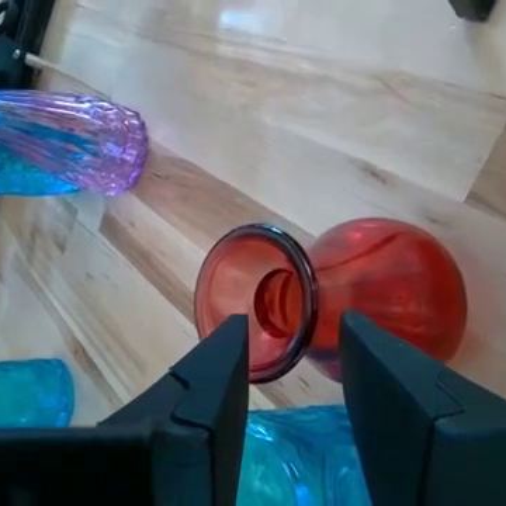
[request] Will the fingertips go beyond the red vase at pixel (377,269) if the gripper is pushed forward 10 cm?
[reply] yep
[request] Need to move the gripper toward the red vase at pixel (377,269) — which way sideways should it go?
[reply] right
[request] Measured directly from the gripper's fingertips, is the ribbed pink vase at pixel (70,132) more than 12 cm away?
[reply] yep
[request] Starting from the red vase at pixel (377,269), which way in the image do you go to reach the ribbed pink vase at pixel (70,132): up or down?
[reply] up
